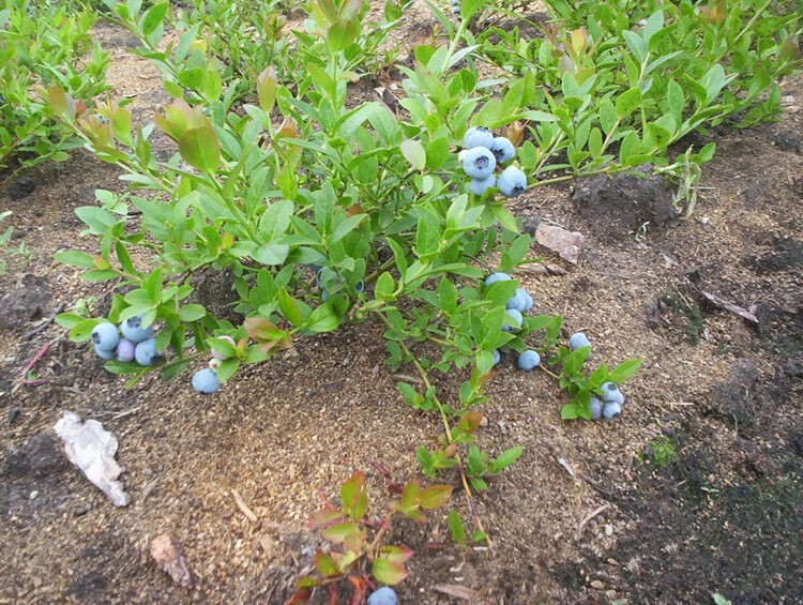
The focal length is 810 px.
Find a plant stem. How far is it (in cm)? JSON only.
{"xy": [445, 429], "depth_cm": 39.4}
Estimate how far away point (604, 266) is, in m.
0.53
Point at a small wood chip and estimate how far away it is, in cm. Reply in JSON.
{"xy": [729, 306], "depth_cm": 50.7}
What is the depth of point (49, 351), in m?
0.44
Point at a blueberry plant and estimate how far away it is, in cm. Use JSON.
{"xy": [364, 539], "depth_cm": 34.6}
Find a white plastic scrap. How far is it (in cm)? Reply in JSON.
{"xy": [93, 454], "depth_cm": 39.4}
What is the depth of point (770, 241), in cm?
55.3
